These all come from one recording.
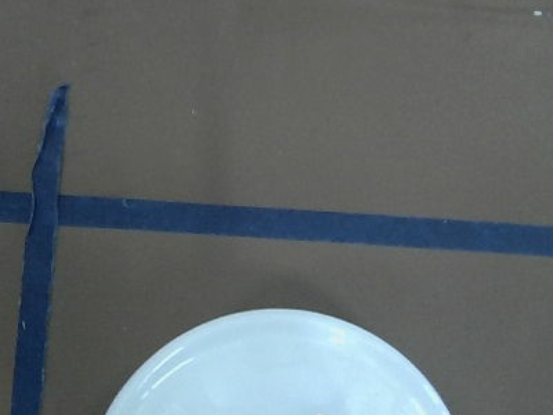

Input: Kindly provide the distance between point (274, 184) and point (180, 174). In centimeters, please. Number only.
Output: 3.0
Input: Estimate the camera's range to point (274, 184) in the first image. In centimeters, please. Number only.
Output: 20.4
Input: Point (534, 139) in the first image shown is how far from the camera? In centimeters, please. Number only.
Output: 21.0
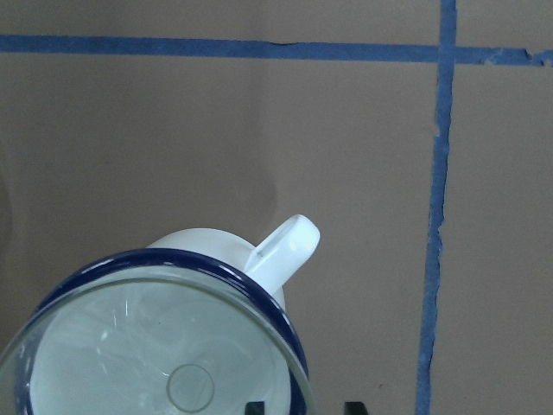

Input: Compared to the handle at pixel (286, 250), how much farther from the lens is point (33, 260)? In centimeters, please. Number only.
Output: 5.2
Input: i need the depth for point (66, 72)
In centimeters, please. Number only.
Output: 22.8
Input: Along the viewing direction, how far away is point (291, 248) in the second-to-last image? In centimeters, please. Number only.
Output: 20.2
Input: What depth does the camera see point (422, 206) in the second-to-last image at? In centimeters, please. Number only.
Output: 20.6
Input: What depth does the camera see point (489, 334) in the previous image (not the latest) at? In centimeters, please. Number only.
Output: 20.3
